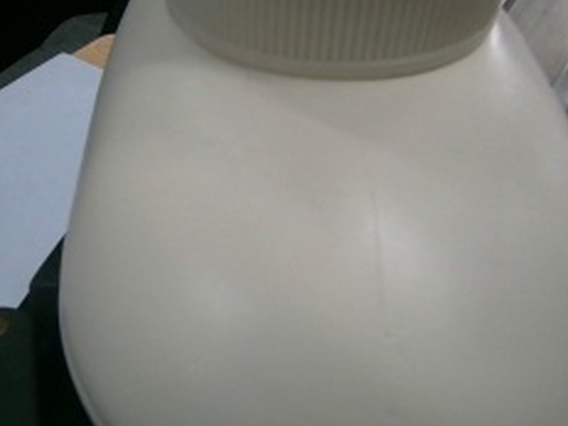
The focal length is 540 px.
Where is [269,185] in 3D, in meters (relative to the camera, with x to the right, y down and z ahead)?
(-0.002, -0.003, 0.064)

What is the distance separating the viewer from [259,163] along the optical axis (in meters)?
0.065

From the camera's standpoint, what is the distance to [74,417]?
8.1 cm

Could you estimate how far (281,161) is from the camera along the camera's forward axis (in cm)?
6.5

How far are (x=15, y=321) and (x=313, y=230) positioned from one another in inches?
1.97

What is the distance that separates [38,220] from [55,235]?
0.073 ft

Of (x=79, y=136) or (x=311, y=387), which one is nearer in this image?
(x=311, y=387)

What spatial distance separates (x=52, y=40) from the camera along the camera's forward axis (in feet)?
5.276

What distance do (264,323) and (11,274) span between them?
356 mm

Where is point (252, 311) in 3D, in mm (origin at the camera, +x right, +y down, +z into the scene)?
(-4, 11, 58)

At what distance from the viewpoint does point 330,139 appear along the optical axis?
0.066 m

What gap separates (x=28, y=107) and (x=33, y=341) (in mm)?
464

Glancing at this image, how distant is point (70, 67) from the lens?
521 mm

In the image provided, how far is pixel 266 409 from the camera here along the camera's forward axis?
2.24 inches

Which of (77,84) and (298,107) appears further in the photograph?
(77,84)

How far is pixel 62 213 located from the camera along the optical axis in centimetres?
39.7

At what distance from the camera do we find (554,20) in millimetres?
1828

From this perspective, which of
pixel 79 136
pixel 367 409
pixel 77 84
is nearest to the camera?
pixel 367 409

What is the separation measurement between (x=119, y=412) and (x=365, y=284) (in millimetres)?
32

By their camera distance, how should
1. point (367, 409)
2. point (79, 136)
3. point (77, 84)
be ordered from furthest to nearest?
point (77, 84) → point (79, 136) → point (367, 409)

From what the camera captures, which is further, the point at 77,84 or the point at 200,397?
the point at 77,84

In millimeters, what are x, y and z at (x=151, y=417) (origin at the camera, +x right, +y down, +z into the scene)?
(-15, 23, 60)

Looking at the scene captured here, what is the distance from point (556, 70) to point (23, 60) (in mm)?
1598
